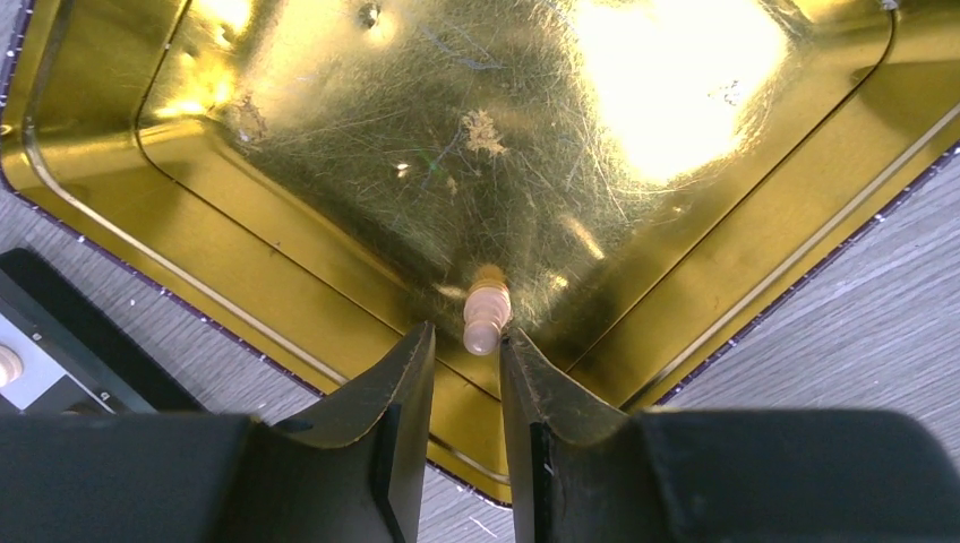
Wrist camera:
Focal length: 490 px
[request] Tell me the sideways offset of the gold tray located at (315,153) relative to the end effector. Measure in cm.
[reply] 4.8 cm left
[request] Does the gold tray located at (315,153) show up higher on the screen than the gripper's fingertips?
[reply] yes
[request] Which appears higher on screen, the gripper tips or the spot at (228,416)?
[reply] the gripper tips
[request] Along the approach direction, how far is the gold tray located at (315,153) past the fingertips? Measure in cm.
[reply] 5.0 cm
